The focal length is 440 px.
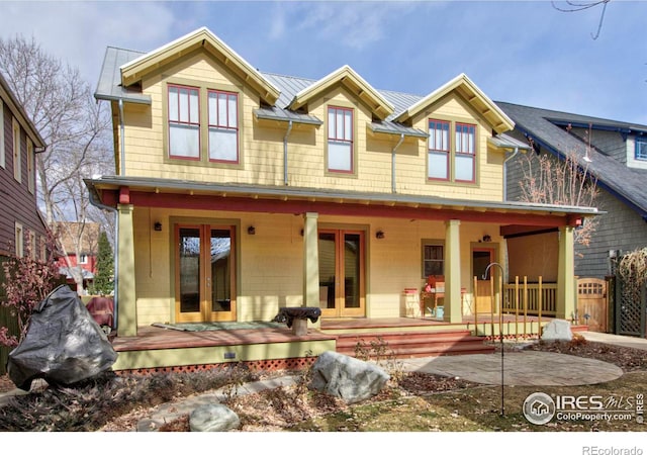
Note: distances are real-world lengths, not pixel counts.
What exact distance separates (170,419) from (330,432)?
6.31ft

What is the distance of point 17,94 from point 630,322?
2549 centimetres

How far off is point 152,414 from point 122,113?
6.54 meters

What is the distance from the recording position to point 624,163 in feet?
57.0

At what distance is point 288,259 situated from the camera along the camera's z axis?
1091 centimetres

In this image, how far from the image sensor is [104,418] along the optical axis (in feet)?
16.7

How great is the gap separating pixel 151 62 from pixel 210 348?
6.19 meters

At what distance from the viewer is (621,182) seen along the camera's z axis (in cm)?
1488

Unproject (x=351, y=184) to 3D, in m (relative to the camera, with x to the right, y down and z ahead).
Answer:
(0.71, -1.10, 11.23)

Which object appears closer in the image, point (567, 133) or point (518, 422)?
point (518, 422)

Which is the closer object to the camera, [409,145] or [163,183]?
[163,183]

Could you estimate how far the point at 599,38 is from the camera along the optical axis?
451 centimetres

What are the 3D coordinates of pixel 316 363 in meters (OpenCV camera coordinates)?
(-0.10, 1.98, 6.35)

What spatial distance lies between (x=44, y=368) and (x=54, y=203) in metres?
21.8

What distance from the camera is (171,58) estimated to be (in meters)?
9.73

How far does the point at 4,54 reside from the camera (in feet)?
63.7

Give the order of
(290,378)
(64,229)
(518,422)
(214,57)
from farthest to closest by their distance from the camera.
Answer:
(64,229)
(214,57)
(290,378)
(518,422)

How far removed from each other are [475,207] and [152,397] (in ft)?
26.0

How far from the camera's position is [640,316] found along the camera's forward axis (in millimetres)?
11727

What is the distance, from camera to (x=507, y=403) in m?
5.61

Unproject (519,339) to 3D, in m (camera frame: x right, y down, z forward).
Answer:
(4.86, 2.78, 10.87)

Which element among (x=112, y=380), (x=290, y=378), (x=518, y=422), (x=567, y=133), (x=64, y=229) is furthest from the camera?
(x=64, y=229)

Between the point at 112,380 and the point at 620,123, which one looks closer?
the point at 112,380
